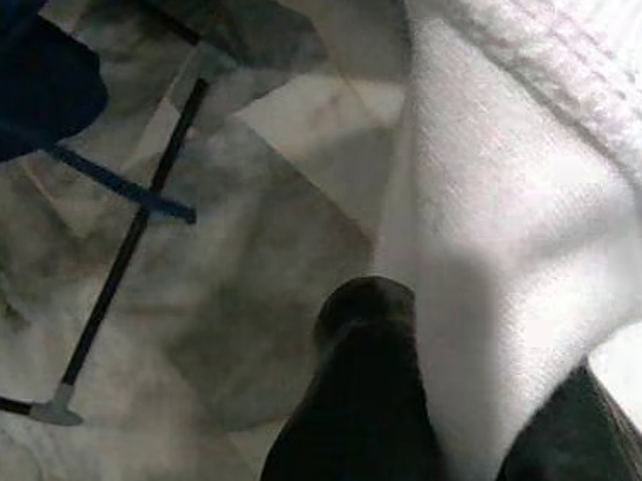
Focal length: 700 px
### Could you estimate how far the spot at (124, 223) is from the camera in centimetres? Answer in a sentence.
In camera coordinates, the spot at (124, 223) has a depth of 95.8 cm.

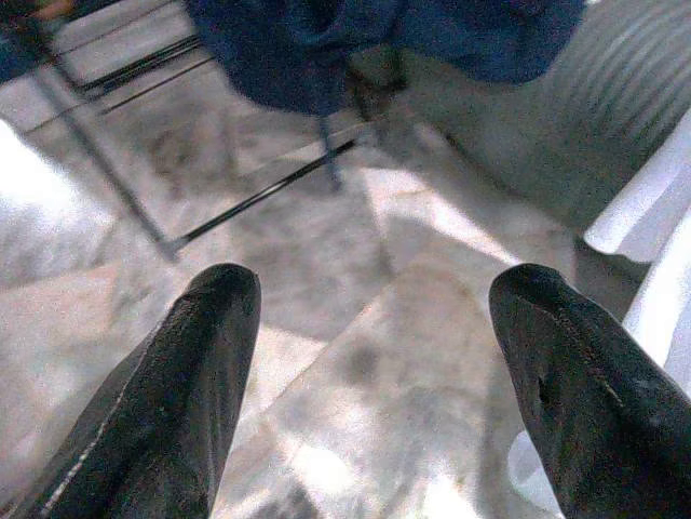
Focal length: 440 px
### Could you estimate how far the spot at (233, 235) is from the camera in centimetres? Answer in a sentence.
In camera coordinates, the spot at (233, 235) has a depth of 92.1 cm.

